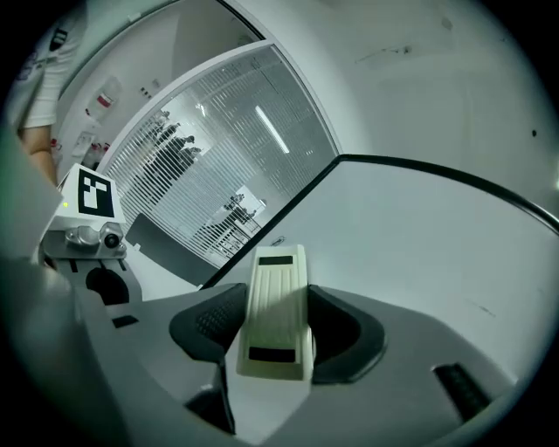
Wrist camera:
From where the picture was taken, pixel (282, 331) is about 7.5cm away.
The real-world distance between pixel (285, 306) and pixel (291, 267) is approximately 3.0cm.
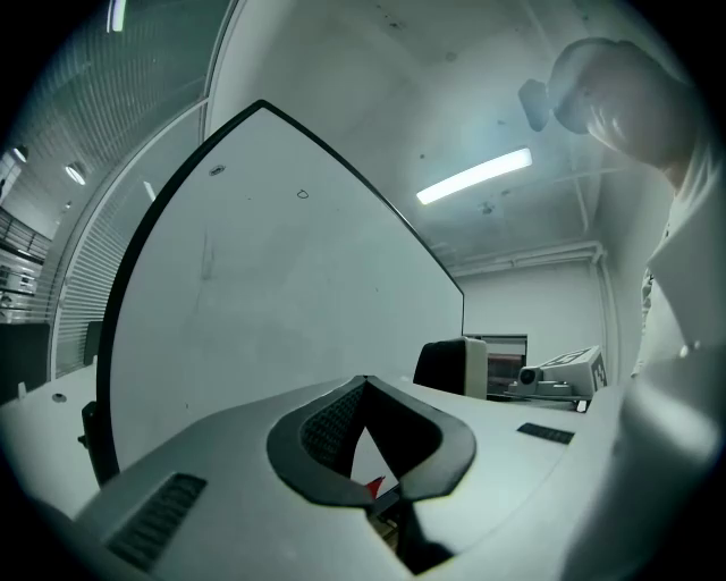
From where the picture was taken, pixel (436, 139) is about 156.1cm away.
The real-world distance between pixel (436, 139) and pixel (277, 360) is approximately 254.4cm.
